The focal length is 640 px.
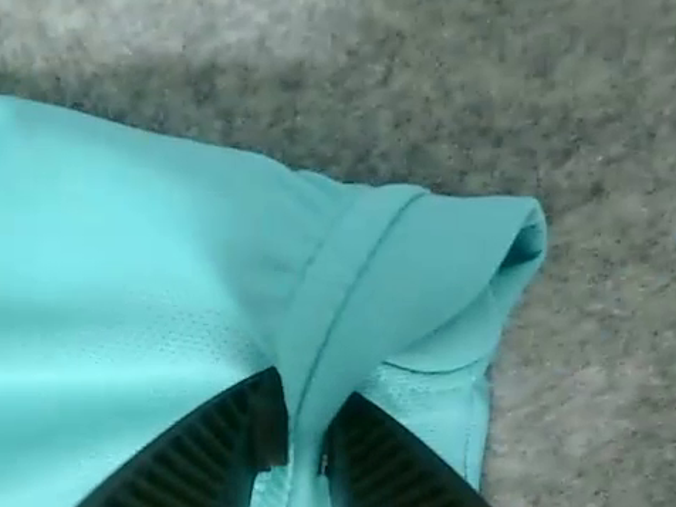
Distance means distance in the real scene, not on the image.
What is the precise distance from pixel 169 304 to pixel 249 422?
3.6 centimetres

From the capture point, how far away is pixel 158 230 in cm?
13.4

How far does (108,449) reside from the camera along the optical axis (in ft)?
0.47

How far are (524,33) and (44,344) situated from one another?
119mm

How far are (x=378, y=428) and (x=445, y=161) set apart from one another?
59 millimetres

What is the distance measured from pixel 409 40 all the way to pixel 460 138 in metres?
0.02

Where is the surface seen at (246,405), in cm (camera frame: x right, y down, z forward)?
(-1.7, 2.8, 11.7)

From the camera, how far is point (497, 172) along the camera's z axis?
0.14 metres

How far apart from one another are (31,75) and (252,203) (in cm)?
5.4

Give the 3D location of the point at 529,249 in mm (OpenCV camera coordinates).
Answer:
(40, -1, 135)

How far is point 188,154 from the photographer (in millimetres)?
134

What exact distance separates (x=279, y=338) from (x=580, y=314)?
69mm

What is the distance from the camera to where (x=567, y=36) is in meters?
0.13

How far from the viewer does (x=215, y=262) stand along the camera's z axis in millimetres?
134

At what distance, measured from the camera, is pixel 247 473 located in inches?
4.27

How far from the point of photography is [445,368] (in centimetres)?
13.5

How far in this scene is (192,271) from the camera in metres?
0.14

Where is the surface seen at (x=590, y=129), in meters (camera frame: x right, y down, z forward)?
(0.053, -0.026, 0.135)
